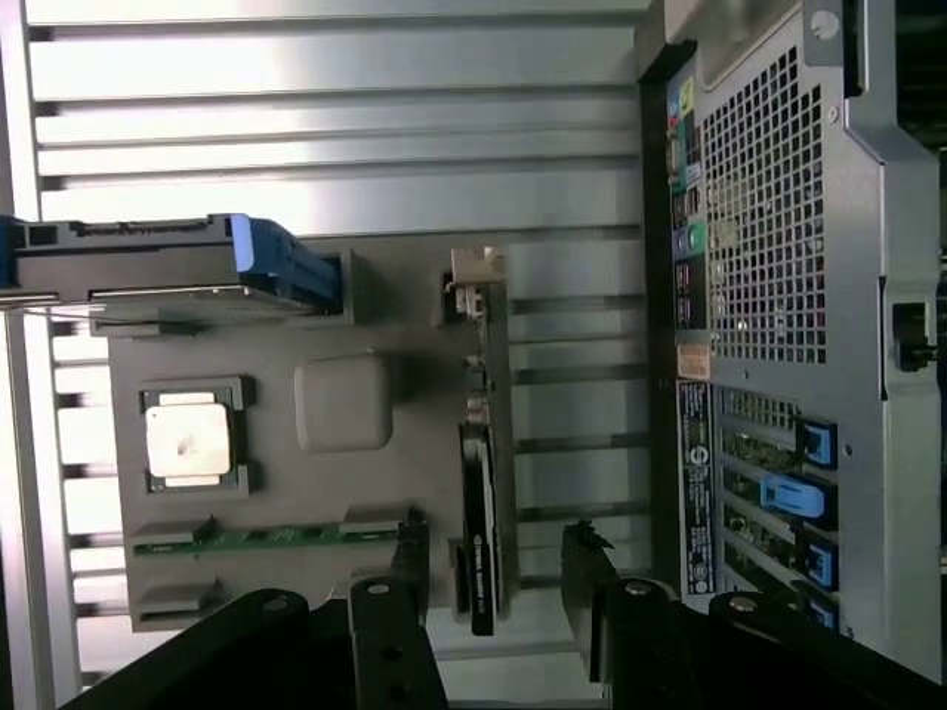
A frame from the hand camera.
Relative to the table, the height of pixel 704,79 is 6 centimetres.
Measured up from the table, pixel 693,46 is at 6 centimetres.
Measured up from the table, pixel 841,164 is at 15 centimetres.
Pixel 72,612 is 0 centimetres above the table.
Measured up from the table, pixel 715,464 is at 2 centimetres.
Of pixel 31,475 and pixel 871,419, pixel 871,419 is higher.
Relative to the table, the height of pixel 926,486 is 17 centimetres.
